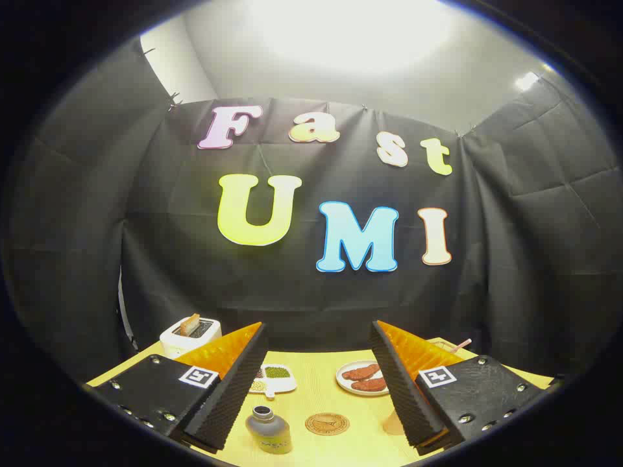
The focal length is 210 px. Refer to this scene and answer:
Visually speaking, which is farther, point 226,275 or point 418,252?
point 418,252

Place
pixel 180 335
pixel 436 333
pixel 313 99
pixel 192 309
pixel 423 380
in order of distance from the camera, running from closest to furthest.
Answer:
pixel 423 380, pixel 180 335, pixel 192 309, pixel 436 333, pixel 313 99

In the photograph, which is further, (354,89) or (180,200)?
(354,89)

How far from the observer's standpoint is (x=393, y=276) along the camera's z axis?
761mm

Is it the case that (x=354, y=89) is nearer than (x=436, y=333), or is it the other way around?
(x=436, y=333)

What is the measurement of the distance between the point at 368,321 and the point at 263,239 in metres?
0.516

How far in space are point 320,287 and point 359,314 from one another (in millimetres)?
191

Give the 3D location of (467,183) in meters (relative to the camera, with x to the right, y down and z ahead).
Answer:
(0.860, -0.335, 0.922)

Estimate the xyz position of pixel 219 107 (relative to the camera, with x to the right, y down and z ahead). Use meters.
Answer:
(-0.479, -0.737, 0.826)

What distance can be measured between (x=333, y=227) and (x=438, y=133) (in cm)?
98.8

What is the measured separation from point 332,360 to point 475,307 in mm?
778

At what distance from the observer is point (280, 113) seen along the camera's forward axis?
2.838ft

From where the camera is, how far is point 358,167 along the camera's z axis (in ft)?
2.743

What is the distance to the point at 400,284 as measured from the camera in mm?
759

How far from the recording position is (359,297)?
2.375 feet

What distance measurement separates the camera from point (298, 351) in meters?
0.655

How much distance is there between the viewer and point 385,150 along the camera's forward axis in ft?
2.899

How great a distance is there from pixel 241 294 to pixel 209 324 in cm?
19.2

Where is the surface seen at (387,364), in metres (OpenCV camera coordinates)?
(0.043, 0.085, 0.094)

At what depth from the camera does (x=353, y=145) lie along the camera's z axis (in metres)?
0.860

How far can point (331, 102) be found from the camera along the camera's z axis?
0.919 meters

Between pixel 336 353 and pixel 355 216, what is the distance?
1.871ft

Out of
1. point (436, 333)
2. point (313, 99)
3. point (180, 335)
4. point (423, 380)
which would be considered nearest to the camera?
point (423, 380)
